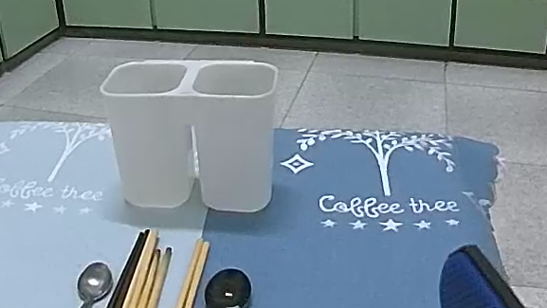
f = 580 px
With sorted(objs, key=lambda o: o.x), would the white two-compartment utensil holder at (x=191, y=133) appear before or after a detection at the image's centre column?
before
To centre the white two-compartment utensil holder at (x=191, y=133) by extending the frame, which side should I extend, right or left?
left
